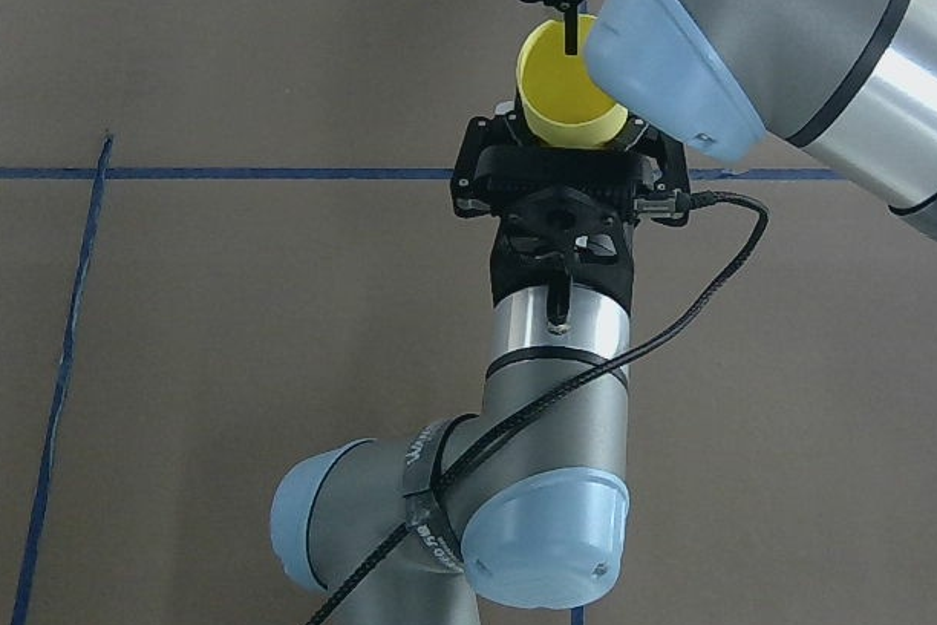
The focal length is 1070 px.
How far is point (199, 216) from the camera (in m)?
0.884
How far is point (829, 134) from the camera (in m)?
0.387
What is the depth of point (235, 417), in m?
0.821
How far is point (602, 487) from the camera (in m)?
0.503
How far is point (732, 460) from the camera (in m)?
0.815
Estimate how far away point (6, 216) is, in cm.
88.5
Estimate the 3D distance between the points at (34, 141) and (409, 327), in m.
0.364
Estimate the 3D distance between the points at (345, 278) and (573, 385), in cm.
39.7
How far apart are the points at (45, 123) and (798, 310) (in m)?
0.653
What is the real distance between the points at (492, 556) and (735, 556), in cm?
34.5
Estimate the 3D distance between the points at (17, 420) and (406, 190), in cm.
34.6
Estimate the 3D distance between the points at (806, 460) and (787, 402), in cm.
4.7
